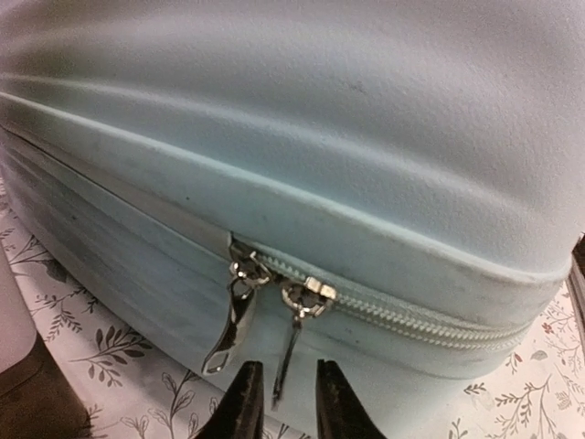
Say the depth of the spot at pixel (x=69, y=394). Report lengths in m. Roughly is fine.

Around 0.11 metres.

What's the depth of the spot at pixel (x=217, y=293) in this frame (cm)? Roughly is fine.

It's roughly 10 centimetres from the lens.

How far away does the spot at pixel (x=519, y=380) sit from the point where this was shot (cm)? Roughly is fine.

About 19 centimetres.

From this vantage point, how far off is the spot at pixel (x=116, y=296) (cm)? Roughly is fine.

Close to 16 centimetres.

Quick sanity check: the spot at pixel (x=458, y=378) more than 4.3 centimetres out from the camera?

yes

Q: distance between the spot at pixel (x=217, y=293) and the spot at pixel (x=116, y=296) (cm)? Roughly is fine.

10 centimetres

